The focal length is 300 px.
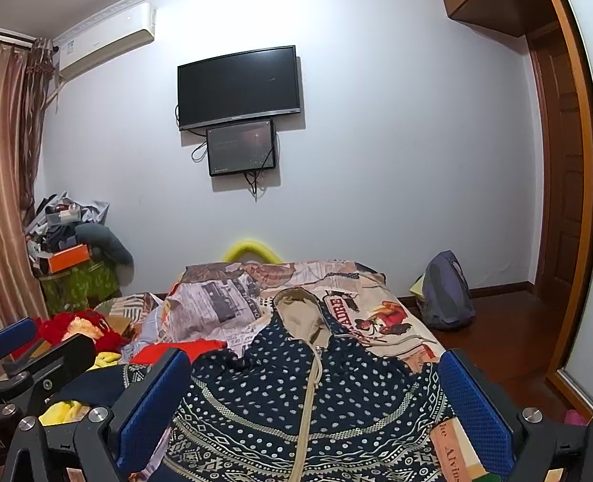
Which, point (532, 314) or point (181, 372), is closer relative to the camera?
point (181, 372)

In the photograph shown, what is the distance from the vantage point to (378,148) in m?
1.651

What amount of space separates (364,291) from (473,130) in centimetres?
144.6

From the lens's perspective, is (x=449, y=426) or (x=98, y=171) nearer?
(x=449, y=426)

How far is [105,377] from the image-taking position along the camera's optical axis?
508 millimetres

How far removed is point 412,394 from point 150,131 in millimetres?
1956

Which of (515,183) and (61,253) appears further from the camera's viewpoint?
(515,183)

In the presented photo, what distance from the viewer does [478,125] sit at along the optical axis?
1.576m

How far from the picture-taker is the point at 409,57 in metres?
1.504

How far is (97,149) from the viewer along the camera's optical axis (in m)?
1.692

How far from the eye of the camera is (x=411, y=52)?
4.905 feet

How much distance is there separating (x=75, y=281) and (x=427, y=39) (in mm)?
2654

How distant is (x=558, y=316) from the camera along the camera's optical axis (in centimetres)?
134.1

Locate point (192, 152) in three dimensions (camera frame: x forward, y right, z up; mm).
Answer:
(1695, -640, 552)

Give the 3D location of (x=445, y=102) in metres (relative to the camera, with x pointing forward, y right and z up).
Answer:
(1.558, 0.919, 0.900)

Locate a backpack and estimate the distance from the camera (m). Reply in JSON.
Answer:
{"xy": [448, 292], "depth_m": 1.540}

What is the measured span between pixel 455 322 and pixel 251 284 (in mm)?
1191

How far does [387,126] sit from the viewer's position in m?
1.616
